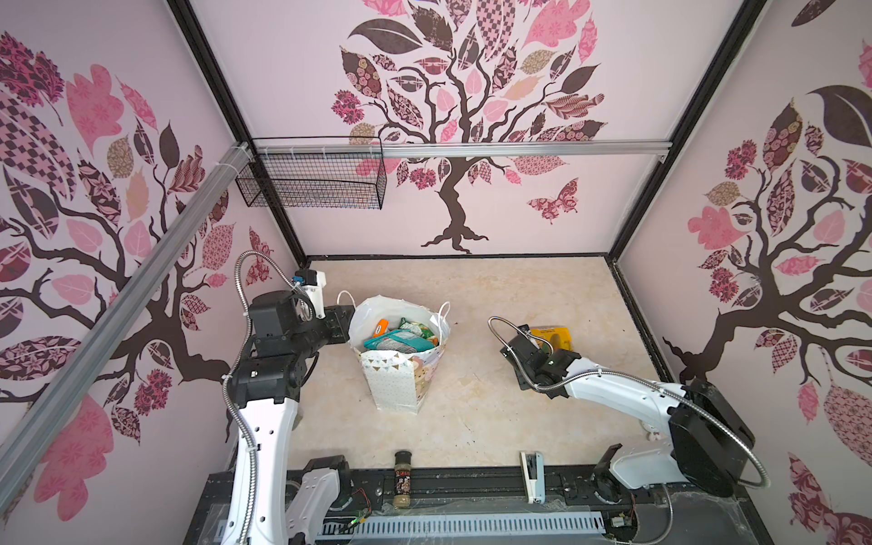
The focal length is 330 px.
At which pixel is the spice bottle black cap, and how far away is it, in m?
(403, 473), 0.749 m
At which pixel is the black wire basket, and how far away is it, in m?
(286, 180), 1.228 m
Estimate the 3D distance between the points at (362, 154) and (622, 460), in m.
0.95
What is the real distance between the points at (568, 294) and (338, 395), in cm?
79.9
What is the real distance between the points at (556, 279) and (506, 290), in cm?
19.2
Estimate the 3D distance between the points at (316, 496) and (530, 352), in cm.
46.6
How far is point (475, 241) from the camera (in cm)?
123.5
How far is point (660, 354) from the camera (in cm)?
103.6
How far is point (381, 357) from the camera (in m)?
0.70
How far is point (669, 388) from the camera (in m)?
0.48
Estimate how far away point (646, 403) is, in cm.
48.1
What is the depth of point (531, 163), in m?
1.02
